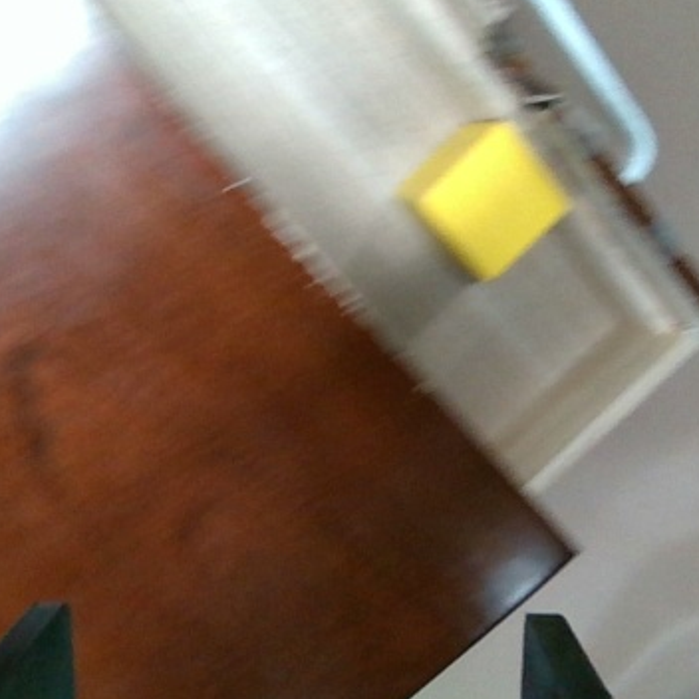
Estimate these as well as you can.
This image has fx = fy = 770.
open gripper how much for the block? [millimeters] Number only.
55

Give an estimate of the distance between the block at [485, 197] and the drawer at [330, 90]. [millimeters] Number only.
88

